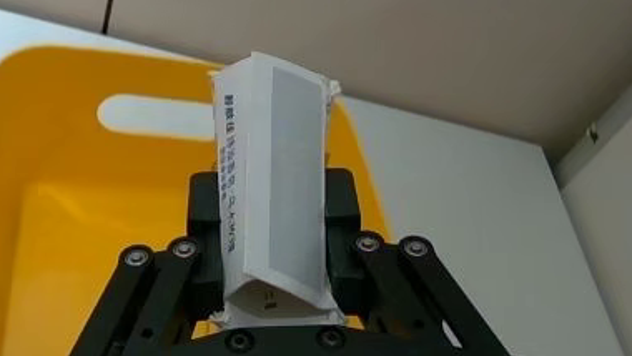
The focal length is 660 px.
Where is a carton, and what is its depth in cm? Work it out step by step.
Pixel: (276, 172)
Opposite edges: (218, 190), (325, 190)
Size in pixels = 325 − 218 = 107 px
True size ≈ 2.6 cm
Distance = focal length × true size / size in pixels = 660 × 2.6 / 107 = 16.0 cm
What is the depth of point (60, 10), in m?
0.519
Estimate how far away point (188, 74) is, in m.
0.366
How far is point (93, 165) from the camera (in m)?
0.404
